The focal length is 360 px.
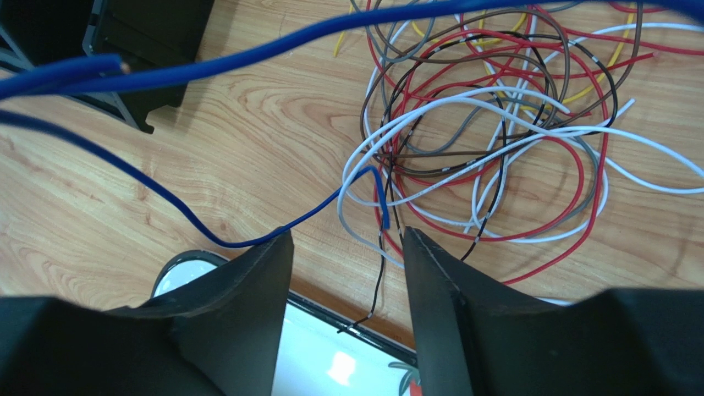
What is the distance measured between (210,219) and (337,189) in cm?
10.4

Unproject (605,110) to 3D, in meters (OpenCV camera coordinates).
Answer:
(0.123, -0.041, 0.167)

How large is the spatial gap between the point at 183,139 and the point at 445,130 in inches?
7.82

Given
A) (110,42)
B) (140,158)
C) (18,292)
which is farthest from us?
(18,292)

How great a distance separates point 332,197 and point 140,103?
14.9 cm

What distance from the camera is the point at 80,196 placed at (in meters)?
0.323

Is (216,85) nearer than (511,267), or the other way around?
(511,267)

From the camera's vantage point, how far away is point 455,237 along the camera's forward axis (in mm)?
192

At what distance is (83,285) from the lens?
0.312m

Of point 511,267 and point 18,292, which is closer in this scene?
point 511,267

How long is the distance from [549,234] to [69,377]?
18.9 cm

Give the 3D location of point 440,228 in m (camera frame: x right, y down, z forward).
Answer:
(0.050, 0.017, 0.188)

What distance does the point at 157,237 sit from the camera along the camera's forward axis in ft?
0.919

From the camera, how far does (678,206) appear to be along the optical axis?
0.511ft

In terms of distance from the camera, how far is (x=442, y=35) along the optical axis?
0.666ft

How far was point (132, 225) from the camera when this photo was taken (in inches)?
11.51

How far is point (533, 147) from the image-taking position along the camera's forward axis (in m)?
0.180
